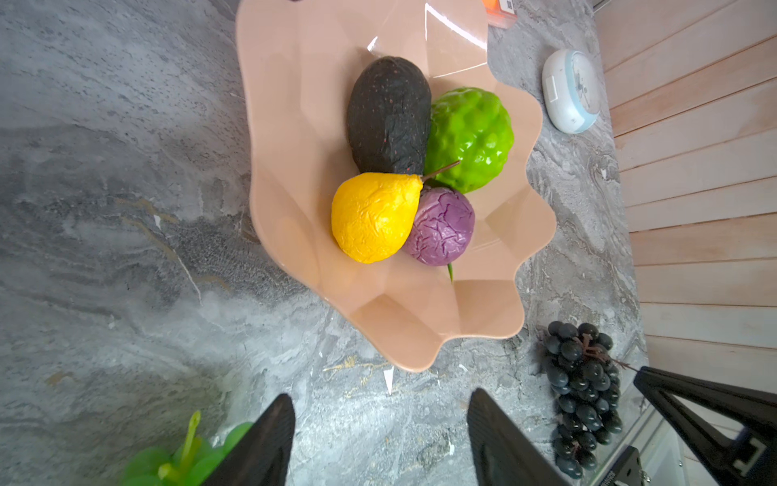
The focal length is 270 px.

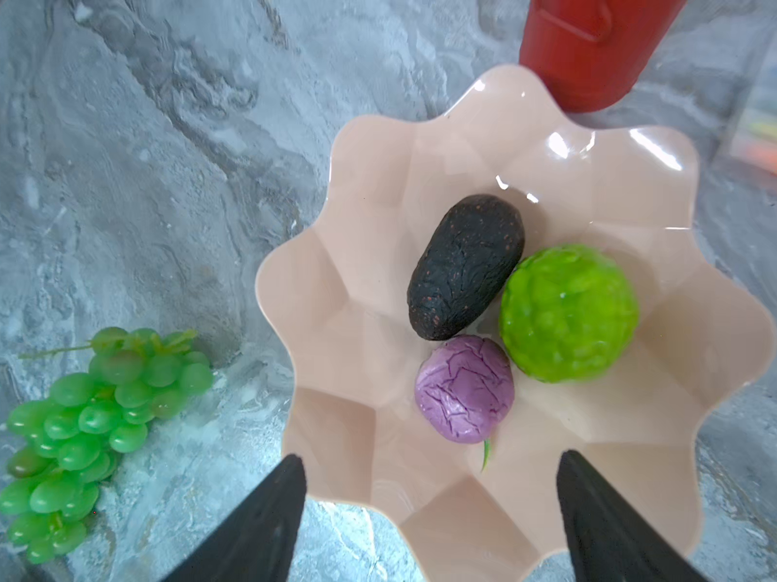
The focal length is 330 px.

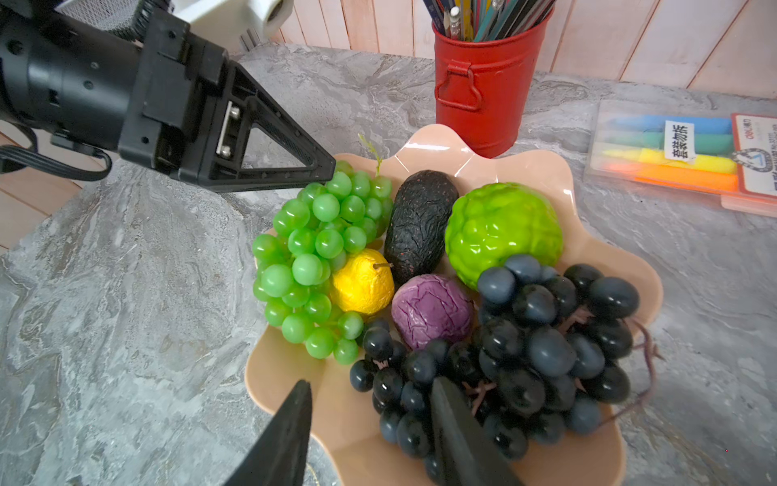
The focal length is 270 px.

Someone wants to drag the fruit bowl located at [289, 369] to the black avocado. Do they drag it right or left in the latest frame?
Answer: right
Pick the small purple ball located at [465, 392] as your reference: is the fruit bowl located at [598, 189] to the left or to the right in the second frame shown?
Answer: right
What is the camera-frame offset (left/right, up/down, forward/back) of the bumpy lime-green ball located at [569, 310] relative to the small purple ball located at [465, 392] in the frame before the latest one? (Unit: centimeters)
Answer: right by 4.5 cm, up by 4.1 cm and back by 2.0 cm
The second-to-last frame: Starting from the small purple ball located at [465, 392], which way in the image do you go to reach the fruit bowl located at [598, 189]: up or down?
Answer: up
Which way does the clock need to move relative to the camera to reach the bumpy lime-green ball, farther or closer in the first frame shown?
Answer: closer
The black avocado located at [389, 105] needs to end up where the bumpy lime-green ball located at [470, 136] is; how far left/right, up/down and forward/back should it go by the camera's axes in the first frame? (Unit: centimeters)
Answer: right by 5.5 cm, down by 1.2 cm and forward by 1.5 cm
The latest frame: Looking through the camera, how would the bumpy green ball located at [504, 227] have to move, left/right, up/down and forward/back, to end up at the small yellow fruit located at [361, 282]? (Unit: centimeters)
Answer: left by 8.4 cm, down by 3.5 cm and forward by 3.3 cm
